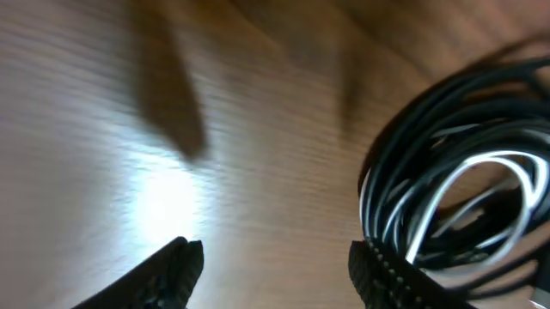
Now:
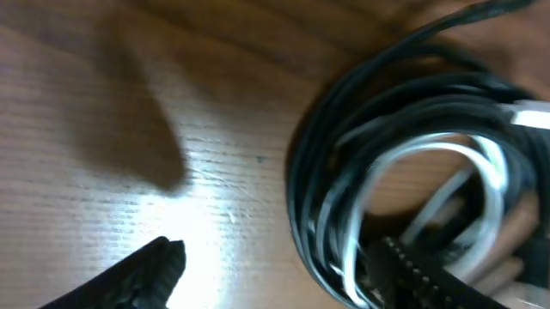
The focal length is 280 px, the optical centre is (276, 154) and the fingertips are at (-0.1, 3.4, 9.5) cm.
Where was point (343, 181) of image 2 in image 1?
[432, 174]
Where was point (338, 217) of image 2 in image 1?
[416, 204]
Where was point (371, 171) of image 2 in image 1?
[454, 171]
